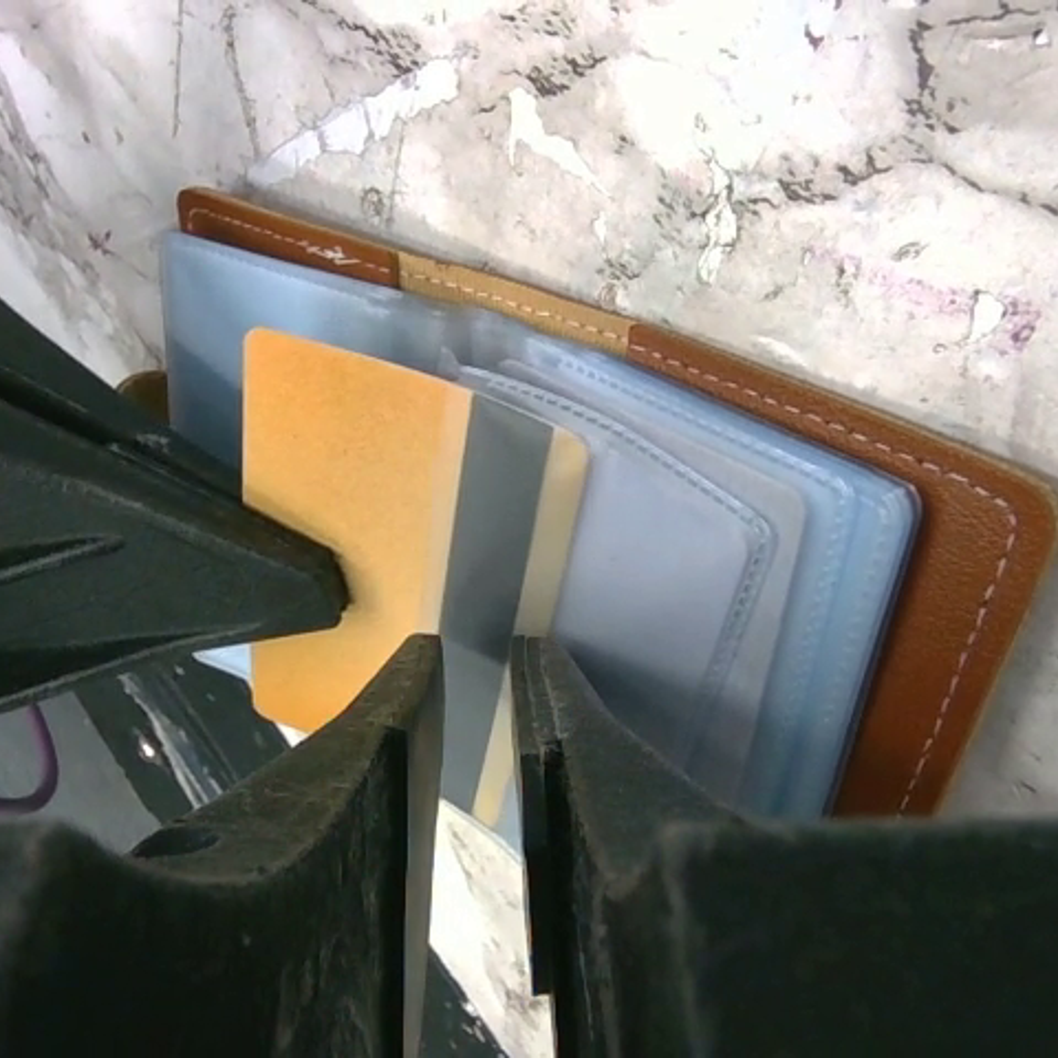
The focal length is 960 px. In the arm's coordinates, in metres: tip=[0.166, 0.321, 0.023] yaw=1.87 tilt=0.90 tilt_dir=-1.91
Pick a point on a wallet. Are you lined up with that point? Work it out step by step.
Wallet: at (984, 534)
Spot straight below the gripper: (502, 644)
Offset right in the image: about 0.067 m
Offset up in the image: about 0.036 m
Image right, in the arm's axes = (cos(yaw), sin(yaw)) = (cos(1.87), sin(1.87)) = (-0.295, 0.956)
Image up, in the arm's axes = (-sin(yaw), cos(yaw)) = (-0.956, -0.295)
Move = offset right * image right + offset up * image up = 0.067 * (-0.295, 0.956) + 0.036 * (-0.956, -0.295) = (-0.054, 0.053) m
Target = tip + move = (0.166, 0.321) + (-0.054, 0.053) = (0.112, 0.374) m
Length of the move = sqrt((-0.054)^2 + 0.053^2) = 0.076 m
Lined up (within 0.02 m)? 0.076 >= 0.02, so no
